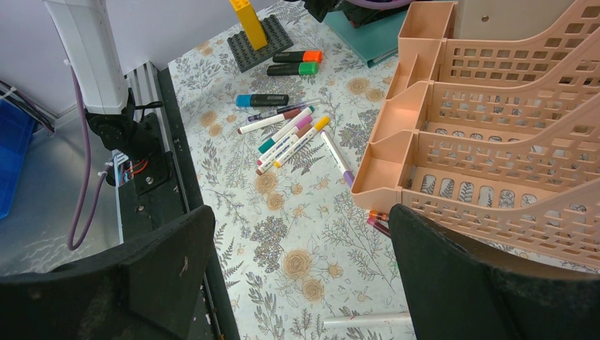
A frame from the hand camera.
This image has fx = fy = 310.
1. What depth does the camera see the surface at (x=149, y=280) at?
8.7 cm.
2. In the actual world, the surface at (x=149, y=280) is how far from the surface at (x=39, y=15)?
82.2 cm.
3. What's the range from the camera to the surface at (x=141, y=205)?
55.7 cm.
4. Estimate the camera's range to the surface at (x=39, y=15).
62.9 cm.
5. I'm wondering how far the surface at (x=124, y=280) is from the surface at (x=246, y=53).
67.0 cm.
